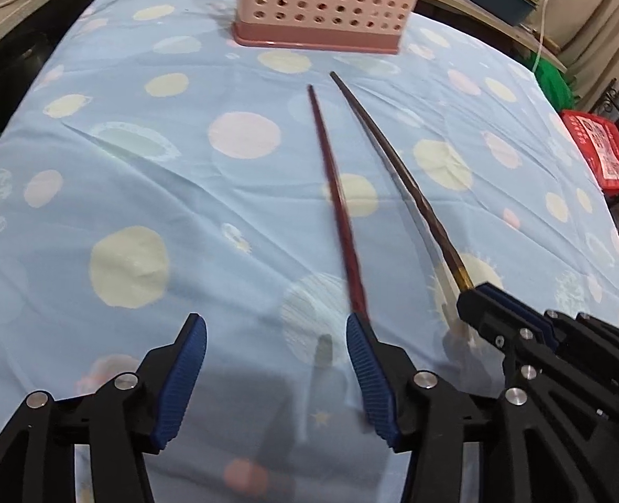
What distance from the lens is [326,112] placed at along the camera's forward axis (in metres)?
0.226

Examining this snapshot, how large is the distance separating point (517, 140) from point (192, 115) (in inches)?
12.65

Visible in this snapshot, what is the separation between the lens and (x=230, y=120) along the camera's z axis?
0.667 ft

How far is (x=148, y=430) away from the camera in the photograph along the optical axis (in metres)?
0.061

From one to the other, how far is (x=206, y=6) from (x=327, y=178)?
0.295m

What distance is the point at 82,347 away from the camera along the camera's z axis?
0.121 meters

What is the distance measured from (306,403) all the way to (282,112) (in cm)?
18.9

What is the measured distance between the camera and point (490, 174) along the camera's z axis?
239mm

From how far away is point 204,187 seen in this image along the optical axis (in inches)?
6.87

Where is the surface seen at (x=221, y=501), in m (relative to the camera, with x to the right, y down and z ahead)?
(-0.034, 0.111, 0.106)

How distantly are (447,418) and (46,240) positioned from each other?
0.655 ft

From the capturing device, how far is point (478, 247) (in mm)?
200

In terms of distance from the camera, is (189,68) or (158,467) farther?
(189,68)

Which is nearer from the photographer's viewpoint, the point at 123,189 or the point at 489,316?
the point at 489,316

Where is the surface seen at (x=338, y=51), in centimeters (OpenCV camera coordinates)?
(3.4, -19.7, 27.6)

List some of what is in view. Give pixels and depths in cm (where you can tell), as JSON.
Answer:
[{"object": "reddish chopstick", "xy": [334, 197], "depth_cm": 19.0}, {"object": "red bag", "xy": [599, 145]}]

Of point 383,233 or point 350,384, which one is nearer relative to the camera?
point 350,384

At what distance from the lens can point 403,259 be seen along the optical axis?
18.1cm
